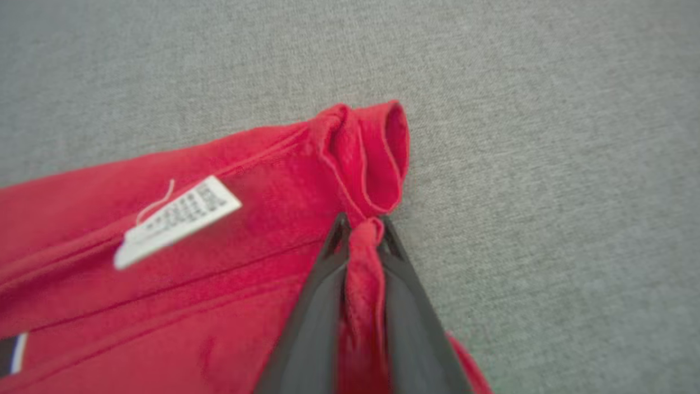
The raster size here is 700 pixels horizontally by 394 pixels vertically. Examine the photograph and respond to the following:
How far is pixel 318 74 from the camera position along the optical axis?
0.386 ft

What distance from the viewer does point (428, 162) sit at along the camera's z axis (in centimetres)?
10.2

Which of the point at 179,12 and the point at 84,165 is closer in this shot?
the point at 84,165

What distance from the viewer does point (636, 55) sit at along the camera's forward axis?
0.114 meters

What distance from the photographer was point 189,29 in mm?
133

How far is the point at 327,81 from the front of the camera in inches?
4.57

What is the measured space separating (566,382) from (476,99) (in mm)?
100

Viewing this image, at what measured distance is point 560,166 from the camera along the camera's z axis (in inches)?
3.89

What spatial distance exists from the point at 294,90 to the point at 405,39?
2.15 inches

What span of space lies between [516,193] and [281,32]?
122 mm

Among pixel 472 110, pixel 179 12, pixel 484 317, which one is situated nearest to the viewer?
pixel 484 317

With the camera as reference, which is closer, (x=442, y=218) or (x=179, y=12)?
(x=442, y=218)

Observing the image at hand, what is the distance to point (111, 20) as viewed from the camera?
142 millimetres

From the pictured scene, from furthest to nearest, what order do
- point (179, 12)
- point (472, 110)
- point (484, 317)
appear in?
point (179, 12) > point (472, 110) > point (484, 317)

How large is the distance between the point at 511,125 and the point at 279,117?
0.091 meters

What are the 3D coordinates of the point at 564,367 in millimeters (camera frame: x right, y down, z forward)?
(65, 52, 81)

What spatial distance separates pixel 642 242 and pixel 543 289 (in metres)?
0.041

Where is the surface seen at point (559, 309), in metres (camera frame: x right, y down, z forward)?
(0.066, 0.036, 0.085)

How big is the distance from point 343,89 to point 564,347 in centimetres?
11.8

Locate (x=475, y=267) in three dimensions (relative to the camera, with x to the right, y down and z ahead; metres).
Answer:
(0.041, 0.023, 0.090)

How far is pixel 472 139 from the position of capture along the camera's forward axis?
0.104 meters

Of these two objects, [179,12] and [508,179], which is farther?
[179,12]

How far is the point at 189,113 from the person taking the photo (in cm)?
11.5
